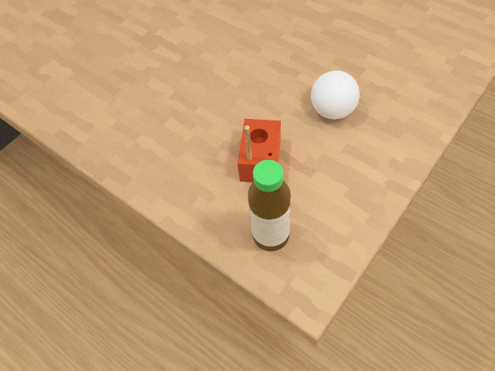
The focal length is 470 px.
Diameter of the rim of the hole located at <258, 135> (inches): 1.0
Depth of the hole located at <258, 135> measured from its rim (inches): 0.7
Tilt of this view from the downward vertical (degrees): 32
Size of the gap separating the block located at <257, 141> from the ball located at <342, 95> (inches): 2.3
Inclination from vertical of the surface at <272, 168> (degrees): 90
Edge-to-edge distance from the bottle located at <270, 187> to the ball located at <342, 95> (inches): 6.3
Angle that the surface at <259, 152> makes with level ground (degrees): 0
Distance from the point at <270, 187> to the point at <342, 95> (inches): 8.9
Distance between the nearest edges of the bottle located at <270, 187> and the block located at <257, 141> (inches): 2.0
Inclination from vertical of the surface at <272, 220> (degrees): 0
